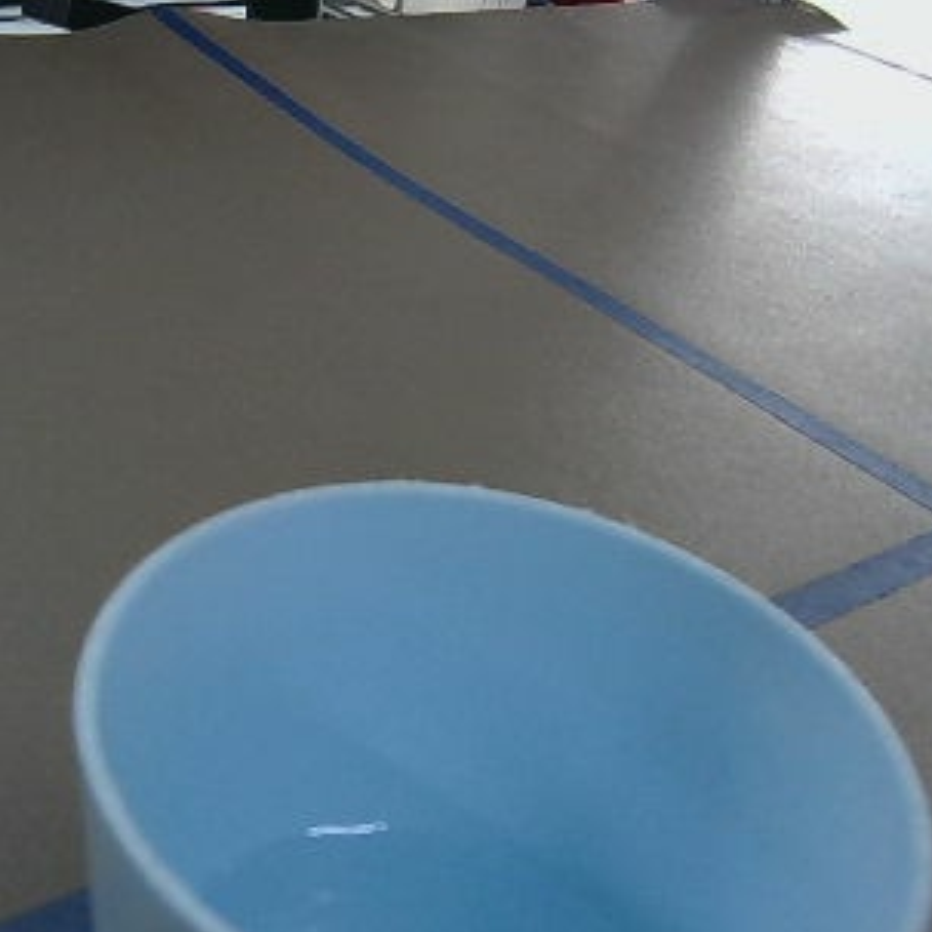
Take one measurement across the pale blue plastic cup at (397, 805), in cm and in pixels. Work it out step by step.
True span ≈ 7.5 cm
Edges: (87, 805), (924, 805)
Span in the image = 924 - 87 = 837 px
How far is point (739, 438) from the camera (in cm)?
36.5
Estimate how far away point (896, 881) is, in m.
0.126
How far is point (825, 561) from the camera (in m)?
0.319
